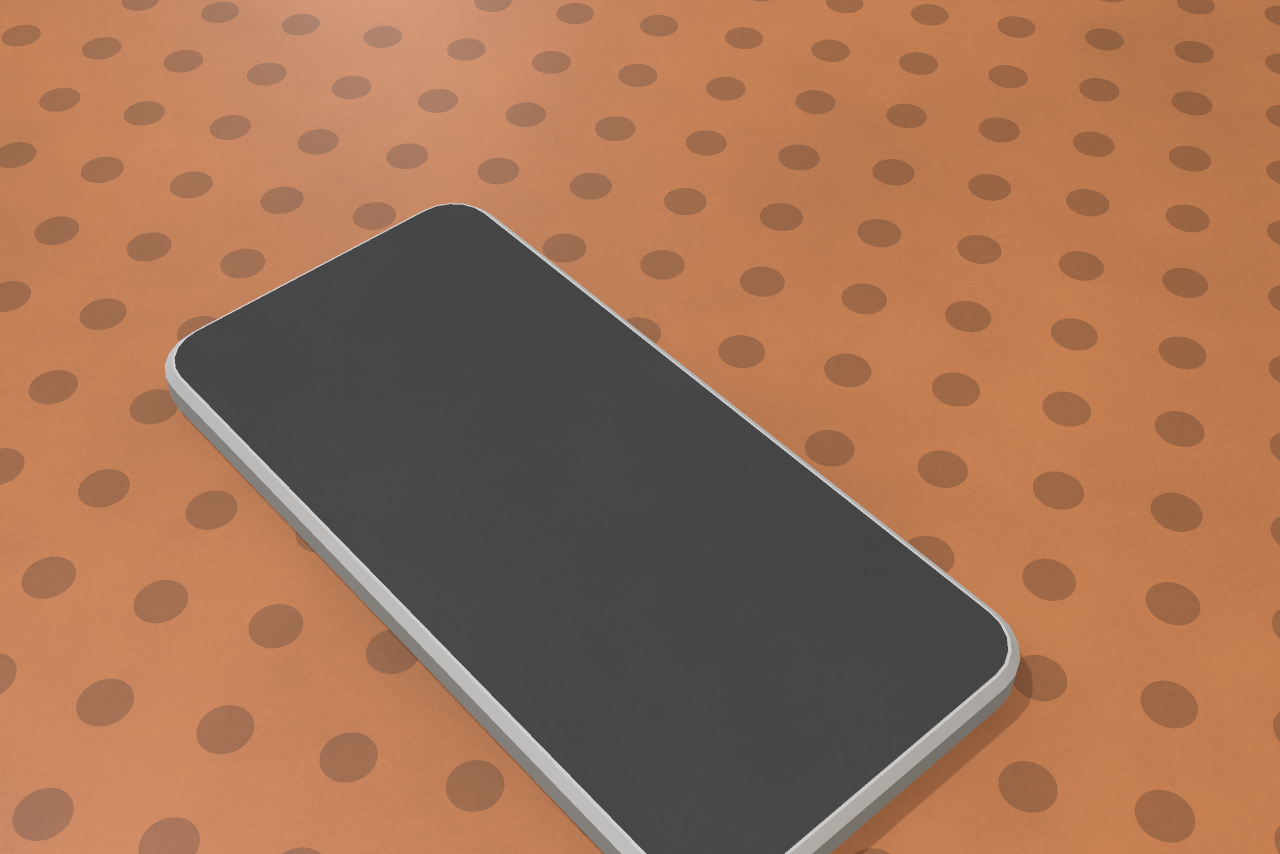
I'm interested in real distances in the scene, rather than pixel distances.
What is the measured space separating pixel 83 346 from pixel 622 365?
0.325 feet

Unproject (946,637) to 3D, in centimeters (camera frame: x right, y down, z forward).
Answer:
(4.6, 3.1, 24.8)

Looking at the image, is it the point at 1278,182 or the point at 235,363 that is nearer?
the point at 235,363

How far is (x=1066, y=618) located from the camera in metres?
0.261

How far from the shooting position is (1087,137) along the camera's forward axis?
344 mm

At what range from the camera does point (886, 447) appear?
28.5cm

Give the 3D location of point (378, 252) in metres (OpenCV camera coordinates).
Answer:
(-0.048, -0.032, 0.306)

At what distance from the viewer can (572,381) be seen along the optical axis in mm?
284

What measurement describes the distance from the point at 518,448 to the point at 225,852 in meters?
0.079

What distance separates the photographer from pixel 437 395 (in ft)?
0.923

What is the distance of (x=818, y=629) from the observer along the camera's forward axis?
249 millimetres

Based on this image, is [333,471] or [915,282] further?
[915,282]

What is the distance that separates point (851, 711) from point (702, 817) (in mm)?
28

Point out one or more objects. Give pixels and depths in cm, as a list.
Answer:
- phone (594, 545): 26.0 cm

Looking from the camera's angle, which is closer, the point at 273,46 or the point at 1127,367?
the point at 1127,367

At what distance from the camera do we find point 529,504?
0.870 feet

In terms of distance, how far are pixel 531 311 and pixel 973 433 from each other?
0.264 feet

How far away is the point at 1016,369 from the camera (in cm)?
29.8
